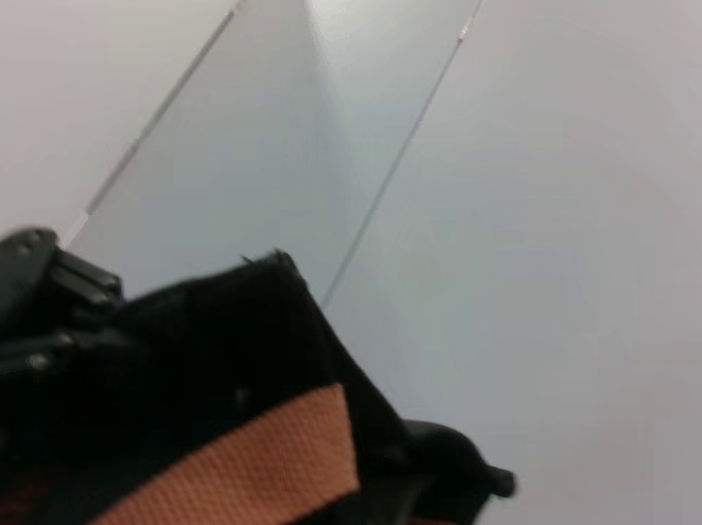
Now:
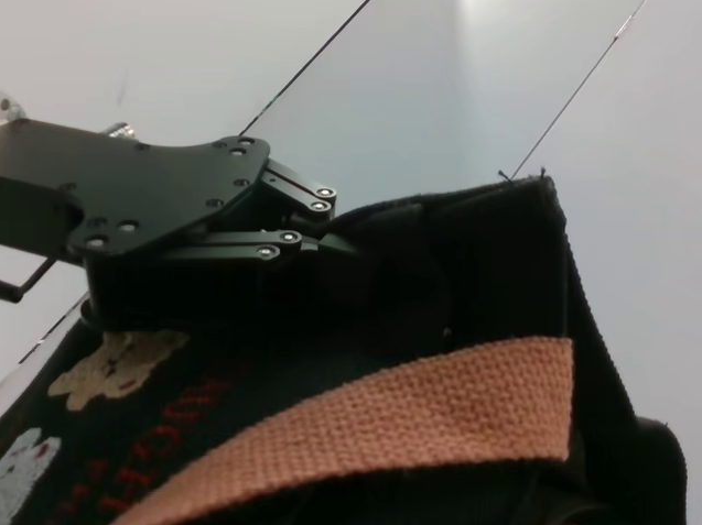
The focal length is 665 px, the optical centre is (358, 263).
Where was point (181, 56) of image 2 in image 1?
[40, 106]
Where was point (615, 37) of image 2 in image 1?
[464, 39]
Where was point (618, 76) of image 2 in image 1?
[471, 76]
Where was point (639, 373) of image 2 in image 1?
[524, 352]
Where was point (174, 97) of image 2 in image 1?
[40, 147]
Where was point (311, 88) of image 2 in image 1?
[183, 119]
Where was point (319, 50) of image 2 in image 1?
[186, 80]
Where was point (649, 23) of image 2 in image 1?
[492, 22]
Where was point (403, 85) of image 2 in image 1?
[274, 106]
